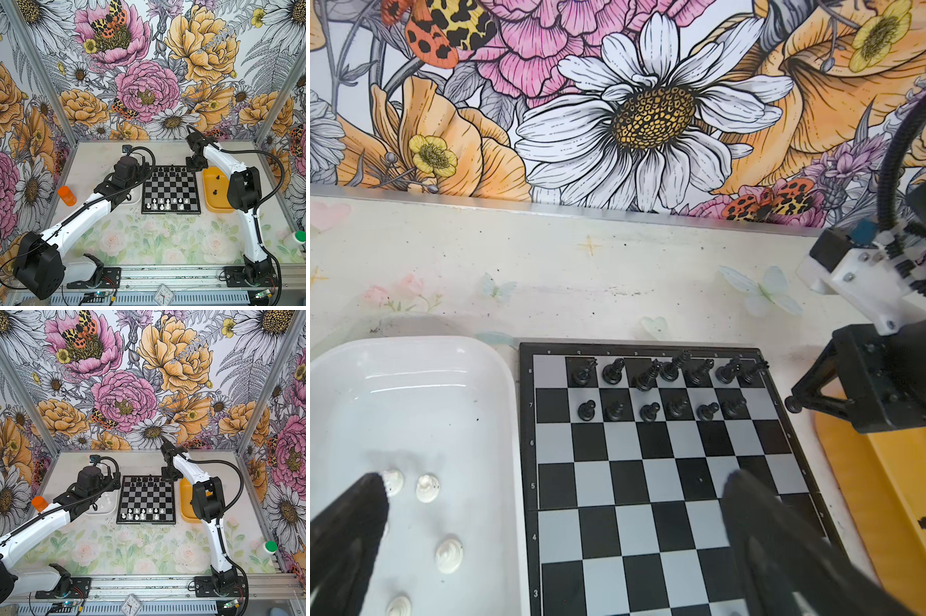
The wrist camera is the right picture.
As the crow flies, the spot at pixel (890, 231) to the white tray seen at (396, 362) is 40.0 cm.
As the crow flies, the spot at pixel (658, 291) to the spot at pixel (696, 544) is 26.1 cm.
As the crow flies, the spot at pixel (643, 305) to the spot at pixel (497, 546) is 28.5 cm.
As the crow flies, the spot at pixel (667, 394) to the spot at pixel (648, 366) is 3.3 cm.
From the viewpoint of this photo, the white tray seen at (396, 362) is 27.0 cm away.
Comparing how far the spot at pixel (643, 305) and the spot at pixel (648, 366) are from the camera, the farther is the spot at pixel (643, 305).
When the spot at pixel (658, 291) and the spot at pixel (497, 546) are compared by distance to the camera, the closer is the spot at pixel (497, 546).
